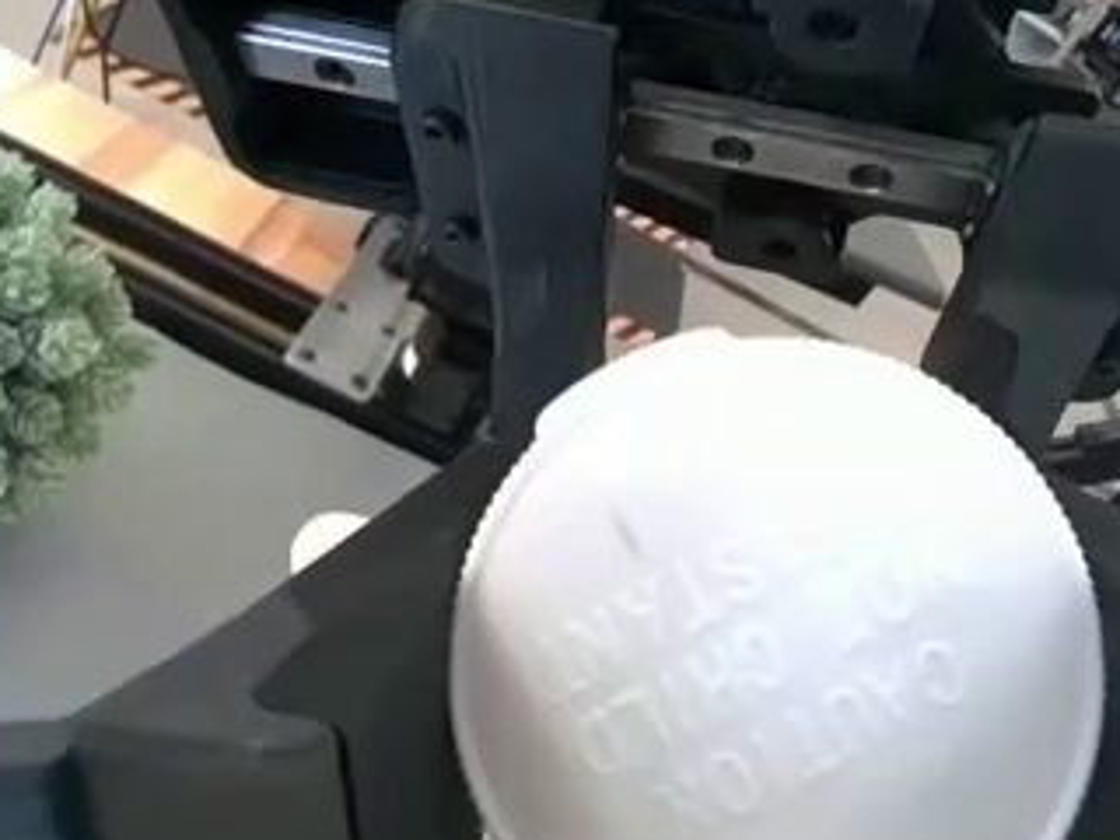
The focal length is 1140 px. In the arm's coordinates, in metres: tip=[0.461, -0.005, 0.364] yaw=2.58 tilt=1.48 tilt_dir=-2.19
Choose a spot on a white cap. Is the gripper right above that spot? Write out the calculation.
White cap: pixel (775, 621)
Where the gripper would land: below the image
Error right in the image ≈ -0.008 m
Error up in the image ≈ -0.034 m, after correcting for the viewing angle (in raw pixels, the point is above the landing spot)
Image right, in the arm's axes = (cos(yaw), sin(yaw)) = (cos(2.58), sin(2.58)) = (-0.846, 0.533)
Image up, in the arm's axes = (-sin(yaw), cos(yaw)) = (-0.533, -0.846)
Move = error right × image right + error up × image up = -0.008 × (-0.846, 0.533) + (-0.034) × (-0.533, -0.846) = (0.025, 0.025) m
Target = tip + move = (0.461, -0.005) + (0.025, 0.025) = (0.486, 0.020) m
Distance to move = √(0.025² + 0.025²) = 0.035 m
Lined up (within 0.02 m)? 0.035 ≥ 0.02, so no
